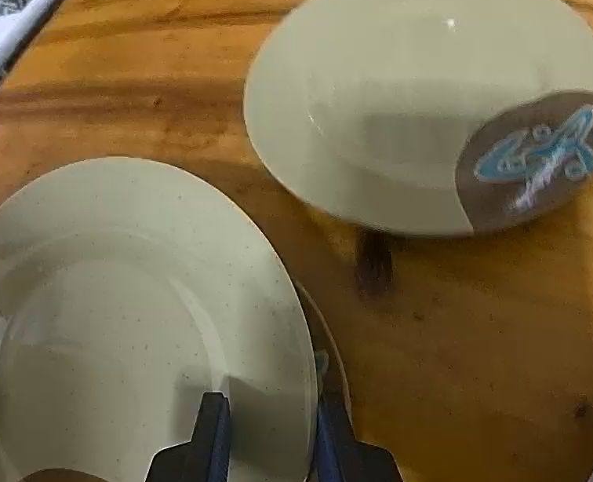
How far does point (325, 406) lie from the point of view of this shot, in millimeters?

110

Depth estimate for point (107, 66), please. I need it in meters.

0.276

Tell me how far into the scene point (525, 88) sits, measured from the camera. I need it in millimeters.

167

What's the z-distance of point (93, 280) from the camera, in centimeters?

15.2

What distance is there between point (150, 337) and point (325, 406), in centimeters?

6.1

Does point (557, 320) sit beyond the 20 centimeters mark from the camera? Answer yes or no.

No

